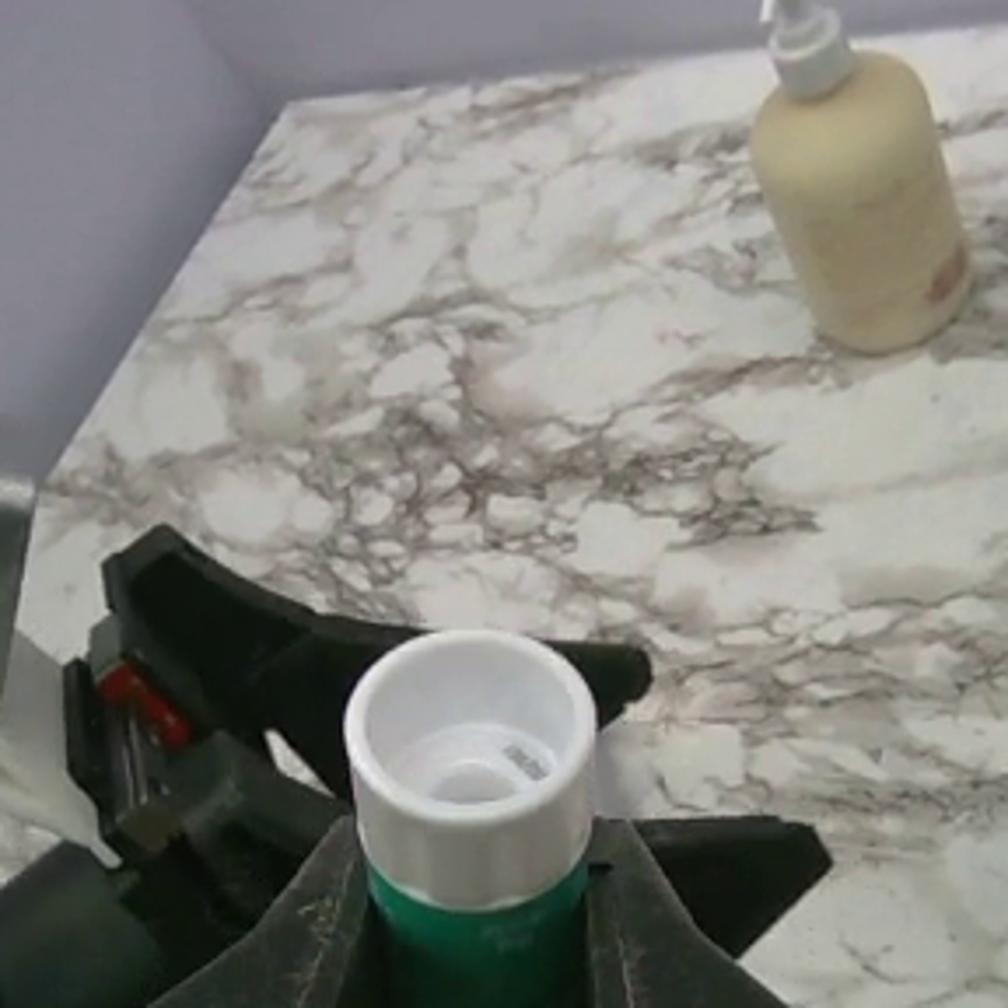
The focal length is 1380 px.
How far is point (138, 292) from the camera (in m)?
1.000
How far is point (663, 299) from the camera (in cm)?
73.7
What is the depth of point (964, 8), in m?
0.743
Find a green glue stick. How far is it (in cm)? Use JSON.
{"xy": [474, 719], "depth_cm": 11.2}
